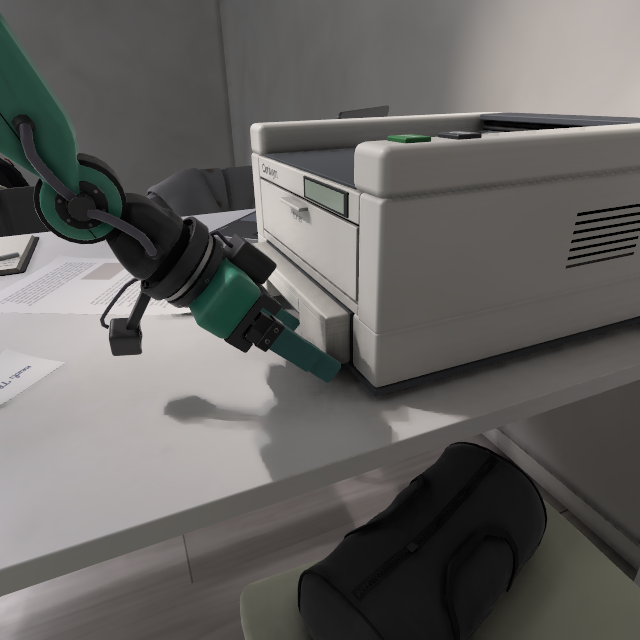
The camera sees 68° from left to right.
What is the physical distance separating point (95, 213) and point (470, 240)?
0.27 metres

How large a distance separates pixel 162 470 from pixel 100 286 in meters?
0.41

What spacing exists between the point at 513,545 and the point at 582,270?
0.999ft

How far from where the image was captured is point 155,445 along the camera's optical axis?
0.36m

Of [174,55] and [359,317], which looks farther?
[174,55]

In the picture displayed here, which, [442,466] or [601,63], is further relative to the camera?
[601,63]

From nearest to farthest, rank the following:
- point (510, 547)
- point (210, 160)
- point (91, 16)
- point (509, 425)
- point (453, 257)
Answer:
point (453, 257) → point (510, 547) → point (509, 425) → point (91, 16) → point (210, 160)

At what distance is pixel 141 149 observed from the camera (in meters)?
3.52

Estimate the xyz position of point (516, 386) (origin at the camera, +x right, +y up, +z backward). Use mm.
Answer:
(174, -59, -416)

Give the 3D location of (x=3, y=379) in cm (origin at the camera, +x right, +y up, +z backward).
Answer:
(-30.0, -5.6, -44.5)

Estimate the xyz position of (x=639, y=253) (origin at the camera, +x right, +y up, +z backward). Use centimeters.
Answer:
(31.5, 6.5, -46.2)

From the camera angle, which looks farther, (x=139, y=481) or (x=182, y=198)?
(x=182, y=198)

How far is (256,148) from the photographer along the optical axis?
580 millimetres

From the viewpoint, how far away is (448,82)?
1328mm

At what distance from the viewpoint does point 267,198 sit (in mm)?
577

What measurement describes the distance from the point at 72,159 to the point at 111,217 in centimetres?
3.9

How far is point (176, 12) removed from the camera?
128.82 inches

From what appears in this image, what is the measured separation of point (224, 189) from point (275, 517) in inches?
39.15

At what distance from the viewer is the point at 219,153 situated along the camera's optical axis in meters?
3.75

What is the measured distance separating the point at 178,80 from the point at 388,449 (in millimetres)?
3759

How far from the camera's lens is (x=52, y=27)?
9.987 ft

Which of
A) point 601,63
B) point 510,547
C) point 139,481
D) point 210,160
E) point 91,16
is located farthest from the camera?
point 210,160

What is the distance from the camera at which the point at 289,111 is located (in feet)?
8.19
